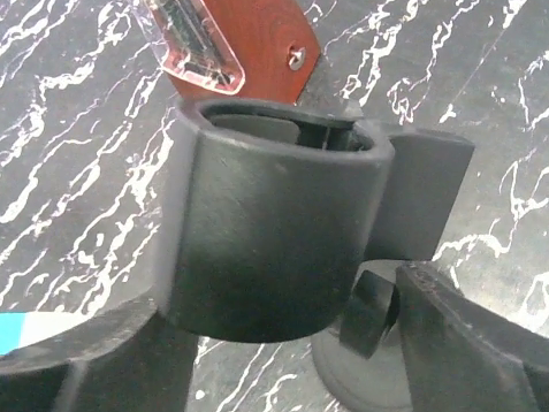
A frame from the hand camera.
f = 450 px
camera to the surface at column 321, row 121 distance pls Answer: 0.128 meters
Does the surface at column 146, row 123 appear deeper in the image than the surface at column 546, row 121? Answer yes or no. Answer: Yes
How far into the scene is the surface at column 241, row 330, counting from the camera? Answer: 0.100 meters
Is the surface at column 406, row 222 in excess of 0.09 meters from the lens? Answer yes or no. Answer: Yes
